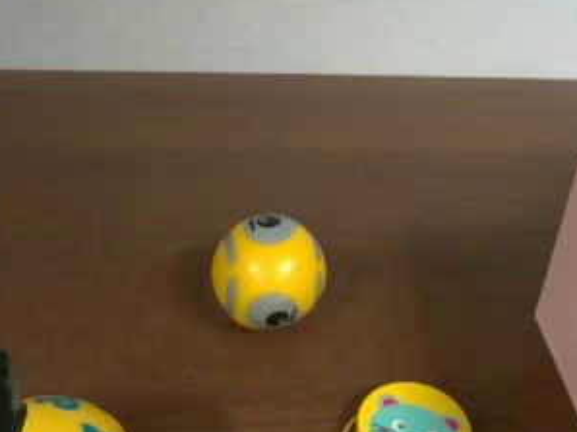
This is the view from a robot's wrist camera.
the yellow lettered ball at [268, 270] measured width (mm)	57
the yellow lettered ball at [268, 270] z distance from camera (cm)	30
